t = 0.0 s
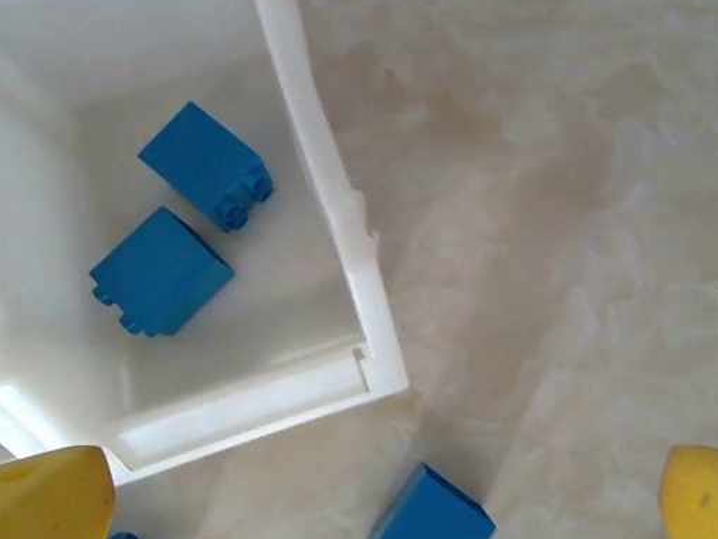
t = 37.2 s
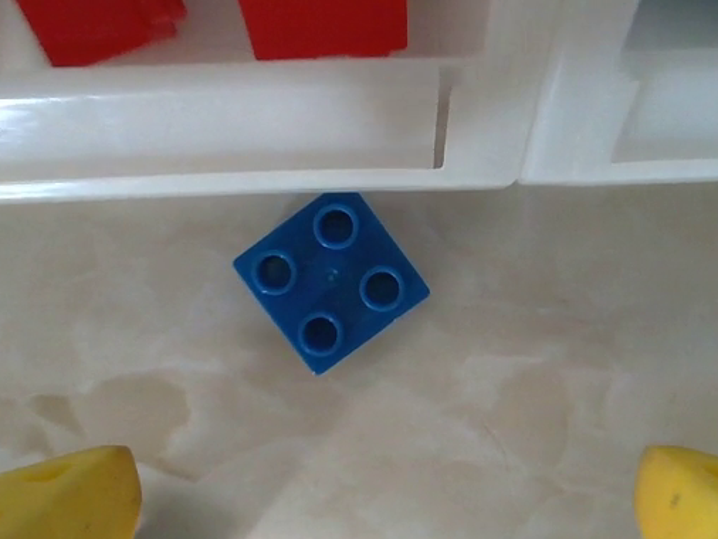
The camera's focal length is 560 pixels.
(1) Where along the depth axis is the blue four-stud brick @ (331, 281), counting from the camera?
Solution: 12.1 cm
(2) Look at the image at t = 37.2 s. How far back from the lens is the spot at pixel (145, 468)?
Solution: 14.7 cm
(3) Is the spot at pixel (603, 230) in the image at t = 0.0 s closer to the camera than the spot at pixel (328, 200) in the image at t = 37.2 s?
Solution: No
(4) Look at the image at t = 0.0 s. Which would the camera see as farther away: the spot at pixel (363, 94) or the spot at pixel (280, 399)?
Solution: The spot at pixel (363, 94)
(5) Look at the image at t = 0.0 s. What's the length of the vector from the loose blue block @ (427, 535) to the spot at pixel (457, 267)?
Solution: 10.9 cm
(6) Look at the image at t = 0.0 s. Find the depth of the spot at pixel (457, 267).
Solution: 24.7 cm
